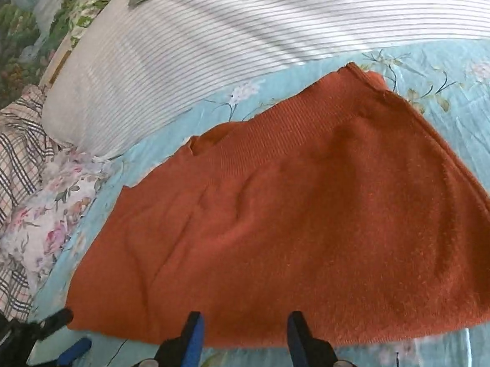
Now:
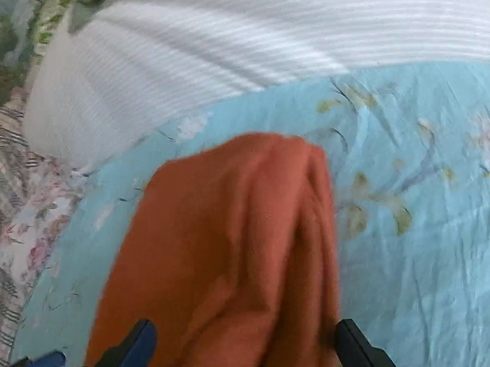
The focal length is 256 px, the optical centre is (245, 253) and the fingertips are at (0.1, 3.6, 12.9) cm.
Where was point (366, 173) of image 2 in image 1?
[413, 88]
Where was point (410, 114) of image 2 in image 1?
[425, 65]
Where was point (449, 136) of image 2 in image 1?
[454, 71]
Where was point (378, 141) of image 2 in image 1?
[412, 76]
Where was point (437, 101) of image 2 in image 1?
[440, 58]
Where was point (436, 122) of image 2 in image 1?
[444, 67]
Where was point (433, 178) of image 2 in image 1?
[453, 87]
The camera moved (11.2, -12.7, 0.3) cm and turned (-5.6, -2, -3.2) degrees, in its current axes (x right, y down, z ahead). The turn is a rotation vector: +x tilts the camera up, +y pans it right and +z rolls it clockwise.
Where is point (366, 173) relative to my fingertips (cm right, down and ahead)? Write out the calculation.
Match in image 1: (413, 88)
Lens distortion: too large to triangulate
Depth by eye: about 15.9 cm
Right of the camera: about 8.5 cm
Down from the camera: about -5.7 cm
Offset = (right, down, depth) - fingertips = (8.5, -5.7, 15.9) - (0.1, 3.6, 12.9) = (8.4, -9.3, 3.0) cm
Between the fingers? no
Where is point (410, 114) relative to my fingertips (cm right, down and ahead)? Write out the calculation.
Match in image 1: (425, 65)
Lens distortion: too large to triangulate
Depth by eye: about 15.8 cm
Right of the camera: about 13.9 cm
Down from the camera: about -11.8 cm
Offset = (right, down, depth) - fingertips = (13.9, -11.8, 15.8) - (0.1, 3.6, 12.9) = (13.8, -15.4, 2.9) cm
Between the fingers? no
